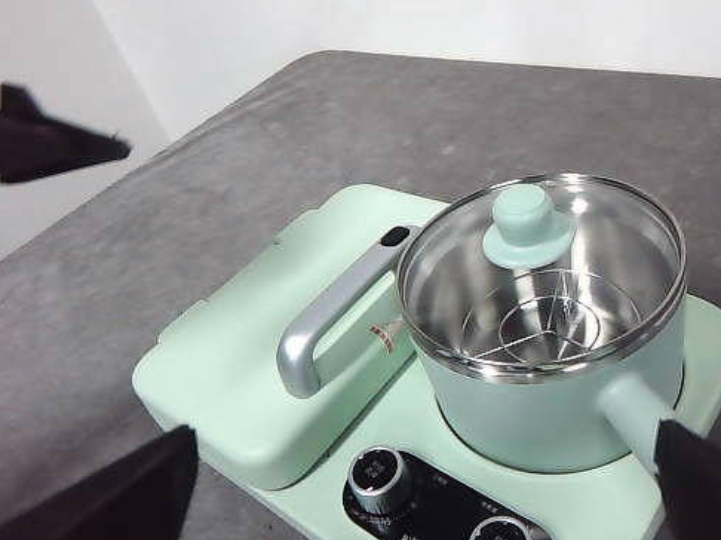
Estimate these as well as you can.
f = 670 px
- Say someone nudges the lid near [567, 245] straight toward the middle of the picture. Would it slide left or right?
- Left
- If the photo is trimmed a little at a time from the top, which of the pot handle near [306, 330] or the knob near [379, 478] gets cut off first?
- The pot handle
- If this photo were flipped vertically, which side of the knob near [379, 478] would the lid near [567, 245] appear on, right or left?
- Right
